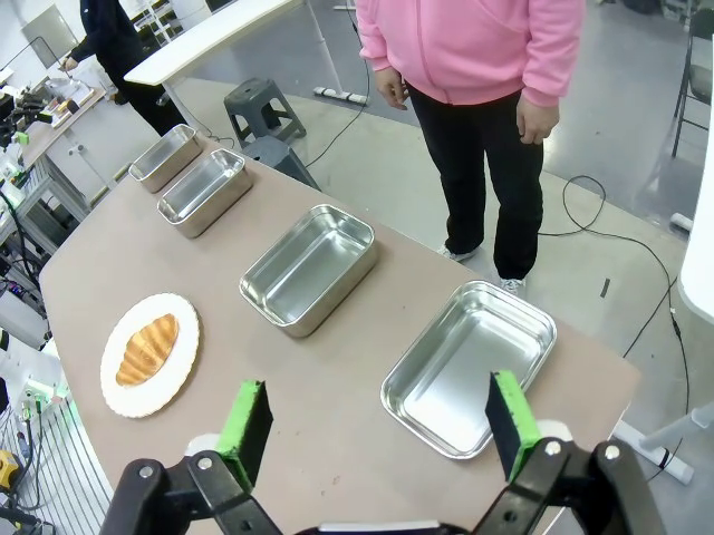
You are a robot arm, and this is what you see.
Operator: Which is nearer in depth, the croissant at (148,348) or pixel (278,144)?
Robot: The croissant at (148,348).
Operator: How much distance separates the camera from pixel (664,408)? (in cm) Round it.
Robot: Roughly 102 cm.
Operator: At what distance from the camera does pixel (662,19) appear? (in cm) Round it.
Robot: Roughly 223 cm.
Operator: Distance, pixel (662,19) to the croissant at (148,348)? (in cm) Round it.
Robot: Roughly 413 cm.
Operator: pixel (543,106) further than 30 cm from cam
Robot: Yes.
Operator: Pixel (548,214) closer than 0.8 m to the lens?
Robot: No.
